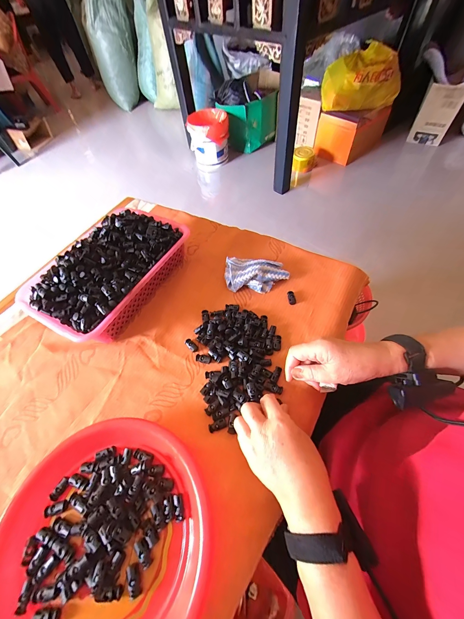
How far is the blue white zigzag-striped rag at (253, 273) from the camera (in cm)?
50.5
